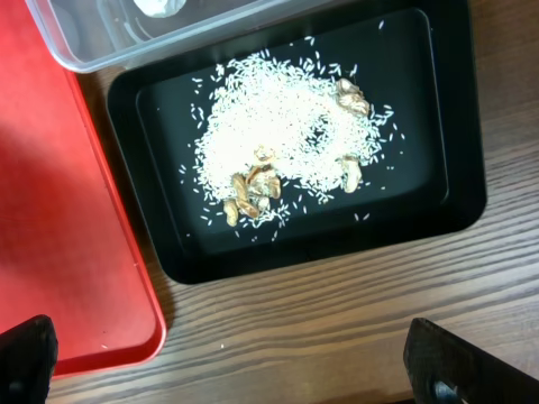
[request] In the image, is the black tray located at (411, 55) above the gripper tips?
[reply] yes
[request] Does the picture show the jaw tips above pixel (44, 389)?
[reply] yes
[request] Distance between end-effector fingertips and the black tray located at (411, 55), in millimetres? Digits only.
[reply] 285
